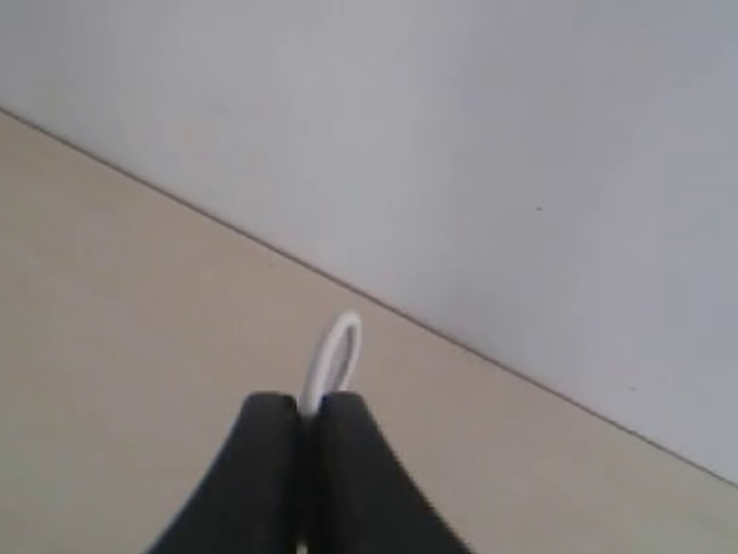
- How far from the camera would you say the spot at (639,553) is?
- 61.5 cm.
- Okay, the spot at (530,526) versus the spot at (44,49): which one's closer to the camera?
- The spot at (530,526).
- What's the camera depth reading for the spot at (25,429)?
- 63.0 cm.
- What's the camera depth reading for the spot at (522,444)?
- 65.4 cm.
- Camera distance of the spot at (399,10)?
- 50.5 cm.
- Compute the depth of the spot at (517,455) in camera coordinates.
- 64.9 cm.
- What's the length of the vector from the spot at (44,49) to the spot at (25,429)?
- 30.0 cm.
